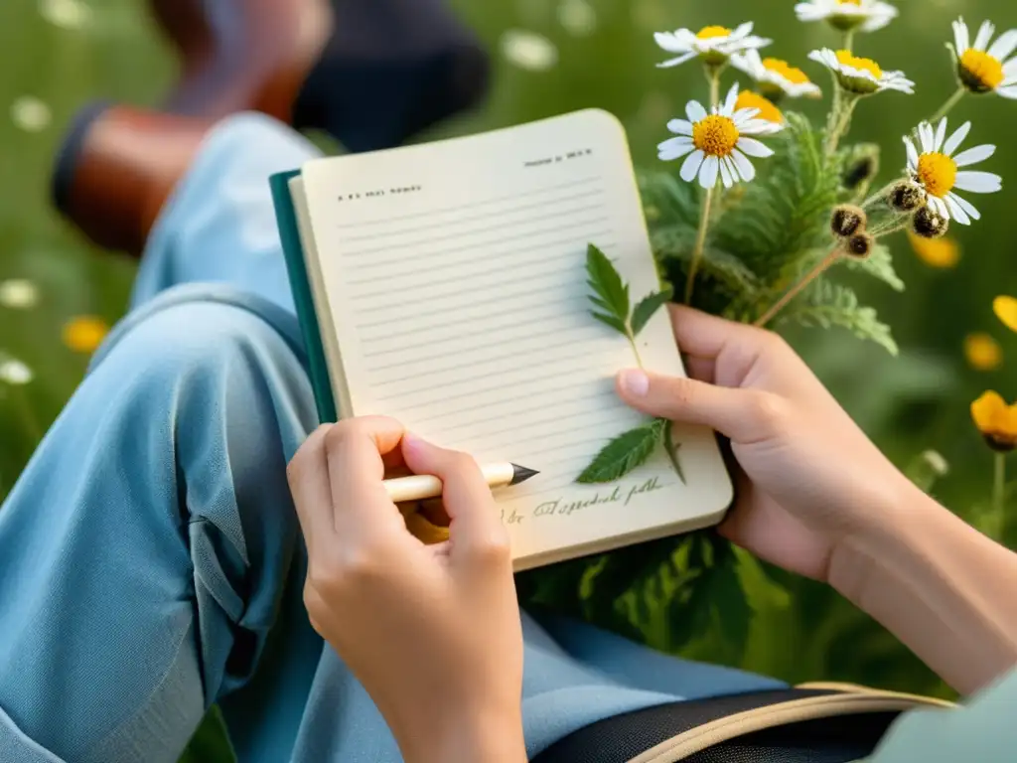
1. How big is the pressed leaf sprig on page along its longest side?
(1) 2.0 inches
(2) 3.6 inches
2
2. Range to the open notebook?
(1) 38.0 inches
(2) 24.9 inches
2
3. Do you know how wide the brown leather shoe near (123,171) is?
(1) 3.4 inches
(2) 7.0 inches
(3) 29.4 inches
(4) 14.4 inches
1
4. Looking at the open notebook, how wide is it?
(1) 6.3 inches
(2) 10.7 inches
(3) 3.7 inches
1
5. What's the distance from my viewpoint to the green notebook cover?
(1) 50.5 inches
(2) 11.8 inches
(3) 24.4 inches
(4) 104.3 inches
3
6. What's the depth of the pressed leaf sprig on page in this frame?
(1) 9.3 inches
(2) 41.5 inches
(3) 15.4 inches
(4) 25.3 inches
4
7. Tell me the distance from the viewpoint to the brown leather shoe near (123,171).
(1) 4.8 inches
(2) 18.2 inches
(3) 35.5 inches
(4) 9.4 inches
3
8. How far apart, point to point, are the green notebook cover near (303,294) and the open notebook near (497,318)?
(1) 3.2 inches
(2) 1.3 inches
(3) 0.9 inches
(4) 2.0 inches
1
